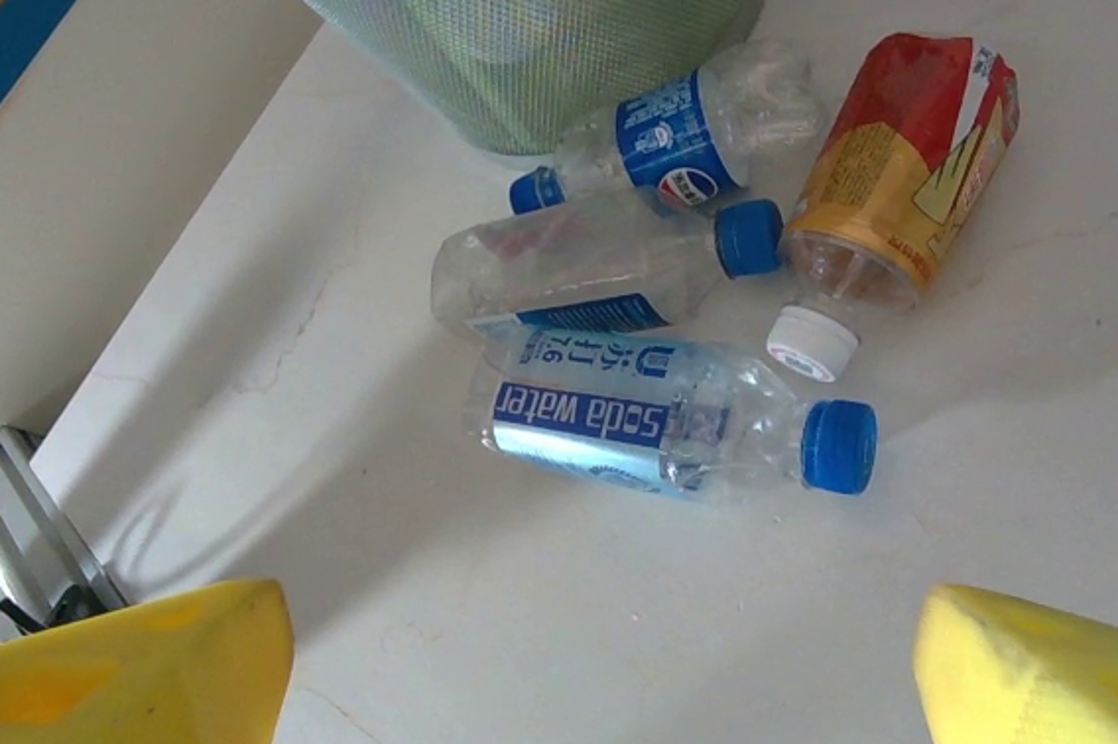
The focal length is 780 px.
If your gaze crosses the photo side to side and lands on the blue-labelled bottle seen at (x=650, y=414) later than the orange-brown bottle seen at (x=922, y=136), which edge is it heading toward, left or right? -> Left.
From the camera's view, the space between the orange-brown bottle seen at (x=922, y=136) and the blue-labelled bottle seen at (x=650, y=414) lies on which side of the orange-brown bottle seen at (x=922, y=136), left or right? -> Left.
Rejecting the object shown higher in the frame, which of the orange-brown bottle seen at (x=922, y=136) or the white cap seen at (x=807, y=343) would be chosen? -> The white cap.
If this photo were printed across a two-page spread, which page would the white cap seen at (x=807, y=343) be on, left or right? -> Right.
